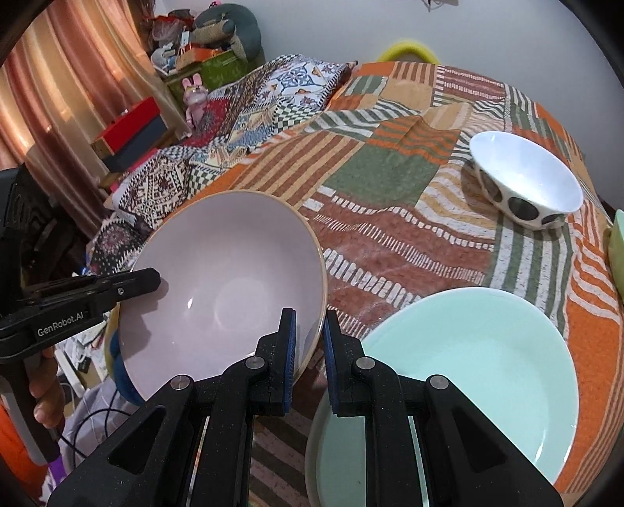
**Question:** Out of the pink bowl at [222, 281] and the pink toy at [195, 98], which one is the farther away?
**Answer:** The pink toy

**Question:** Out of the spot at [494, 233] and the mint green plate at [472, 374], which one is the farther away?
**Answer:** The spot at [494, 233]

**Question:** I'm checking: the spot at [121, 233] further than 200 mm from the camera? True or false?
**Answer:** True

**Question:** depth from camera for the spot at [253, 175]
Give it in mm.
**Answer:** 299 mm

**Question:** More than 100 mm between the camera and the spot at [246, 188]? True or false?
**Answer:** True

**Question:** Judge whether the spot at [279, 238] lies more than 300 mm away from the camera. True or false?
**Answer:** False

